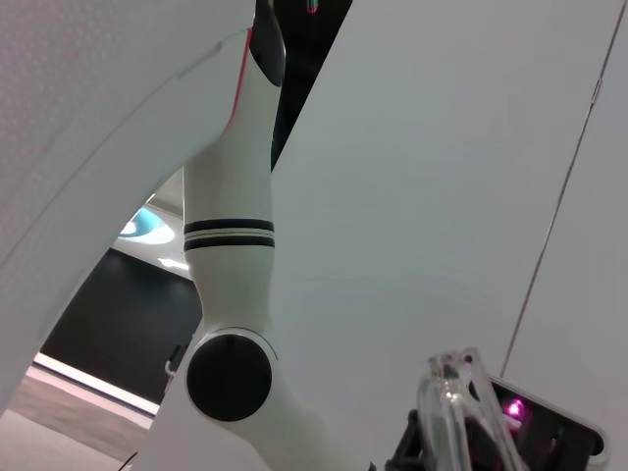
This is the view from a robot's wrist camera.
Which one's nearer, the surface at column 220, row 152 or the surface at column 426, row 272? the surface at column 220, row 152
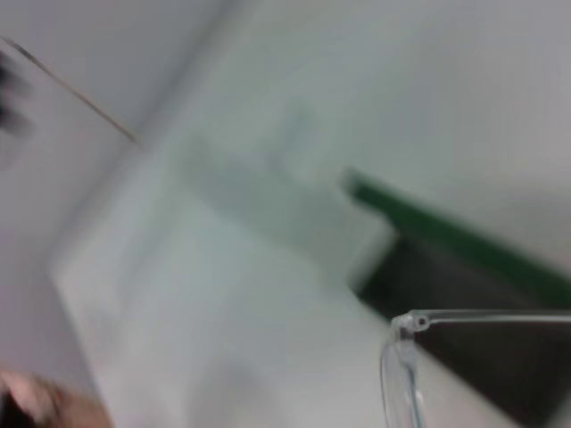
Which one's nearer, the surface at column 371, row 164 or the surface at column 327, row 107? the surface at column 371, row 164
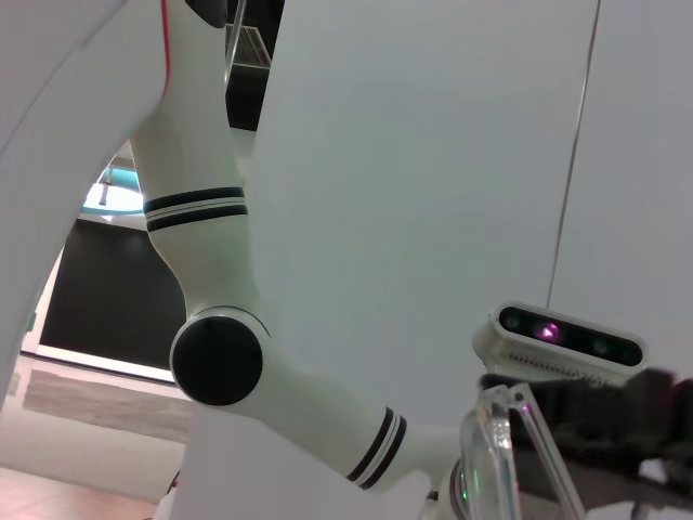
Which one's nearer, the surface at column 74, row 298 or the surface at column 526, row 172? the surface at column 526, row 172
